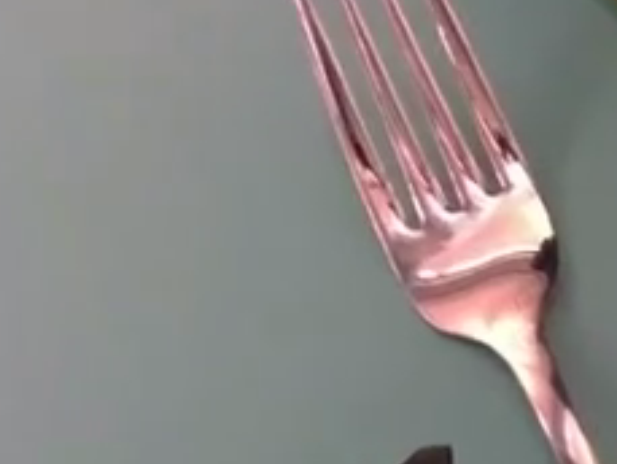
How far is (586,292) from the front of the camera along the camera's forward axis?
12.4 cm

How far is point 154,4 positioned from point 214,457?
96 millimetres

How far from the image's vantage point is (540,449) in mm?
112

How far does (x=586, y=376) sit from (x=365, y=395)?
32 millimetres

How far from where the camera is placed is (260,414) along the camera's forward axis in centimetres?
13.1

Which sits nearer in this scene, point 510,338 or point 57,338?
point 510,338

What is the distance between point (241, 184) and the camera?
154 mm

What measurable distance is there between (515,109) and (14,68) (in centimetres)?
10.1

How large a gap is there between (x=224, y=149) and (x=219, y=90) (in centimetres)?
1.4

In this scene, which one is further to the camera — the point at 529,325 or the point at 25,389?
the point at 25,389

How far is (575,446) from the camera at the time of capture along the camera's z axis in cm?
10.9

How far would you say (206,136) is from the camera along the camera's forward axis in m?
0.163

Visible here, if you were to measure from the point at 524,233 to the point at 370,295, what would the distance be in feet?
0.083

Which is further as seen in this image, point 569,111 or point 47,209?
point 47,209

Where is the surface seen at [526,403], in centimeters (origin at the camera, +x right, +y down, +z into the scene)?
(3.0, 2.4, 11.6)

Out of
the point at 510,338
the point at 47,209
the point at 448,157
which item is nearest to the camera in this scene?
the point at 510,338

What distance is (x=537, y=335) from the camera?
120 millimetres

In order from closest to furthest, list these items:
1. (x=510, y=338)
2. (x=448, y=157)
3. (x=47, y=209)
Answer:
(x=510, y=338) → (x=448, y=157) → (x=47, y=209)

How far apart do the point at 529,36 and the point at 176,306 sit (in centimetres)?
7.5

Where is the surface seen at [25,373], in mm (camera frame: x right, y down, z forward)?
(-44, 23, 149)

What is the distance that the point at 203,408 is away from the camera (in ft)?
0.442

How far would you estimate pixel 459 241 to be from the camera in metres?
0.132

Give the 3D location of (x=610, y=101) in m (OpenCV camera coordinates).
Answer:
(0.049, -0.022, 0.139)
